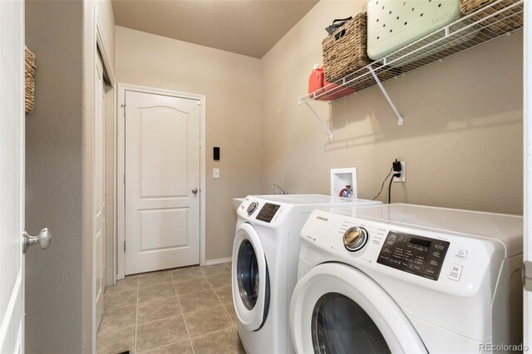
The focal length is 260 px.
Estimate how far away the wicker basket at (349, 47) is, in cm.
146.4
